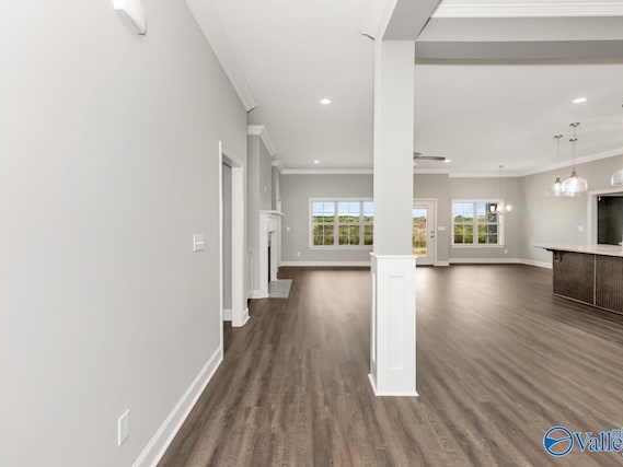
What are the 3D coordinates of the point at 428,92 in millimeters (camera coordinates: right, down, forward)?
(1444, -1743, 4178)

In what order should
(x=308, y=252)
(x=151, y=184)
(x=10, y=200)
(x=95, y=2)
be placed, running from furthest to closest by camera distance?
(x=308, y=252), (x=151, y=184), (x=95, y=2), (x=10, y=200)

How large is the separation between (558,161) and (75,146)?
10.2m

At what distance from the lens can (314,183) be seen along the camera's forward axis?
9.78 m

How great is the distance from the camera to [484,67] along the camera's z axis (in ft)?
11.6

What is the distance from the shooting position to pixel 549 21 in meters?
2.50

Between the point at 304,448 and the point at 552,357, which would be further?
the point at 552,357

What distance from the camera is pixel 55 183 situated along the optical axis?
3.45 feet

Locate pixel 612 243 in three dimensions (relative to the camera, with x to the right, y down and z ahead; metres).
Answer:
(7.46, 0.24, 8.46)

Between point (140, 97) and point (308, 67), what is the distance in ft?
7.06

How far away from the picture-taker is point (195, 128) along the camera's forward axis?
233 cm

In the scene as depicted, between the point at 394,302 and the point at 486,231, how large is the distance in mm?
9579

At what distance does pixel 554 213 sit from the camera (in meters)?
9.18

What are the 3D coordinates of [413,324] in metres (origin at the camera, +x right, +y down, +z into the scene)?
(0.73, 0.65, 2.43)

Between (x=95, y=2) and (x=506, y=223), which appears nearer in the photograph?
(x=95, y=2)

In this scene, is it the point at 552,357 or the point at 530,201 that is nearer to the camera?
the point at 552,357

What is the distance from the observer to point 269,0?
233cm

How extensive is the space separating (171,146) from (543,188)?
10.5m

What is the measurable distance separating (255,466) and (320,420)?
52cm

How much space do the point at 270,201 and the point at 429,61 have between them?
4233 mm

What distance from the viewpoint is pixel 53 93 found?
1.04 m

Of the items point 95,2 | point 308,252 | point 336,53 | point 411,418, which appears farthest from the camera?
point 308,252

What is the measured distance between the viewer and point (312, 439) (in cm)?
191
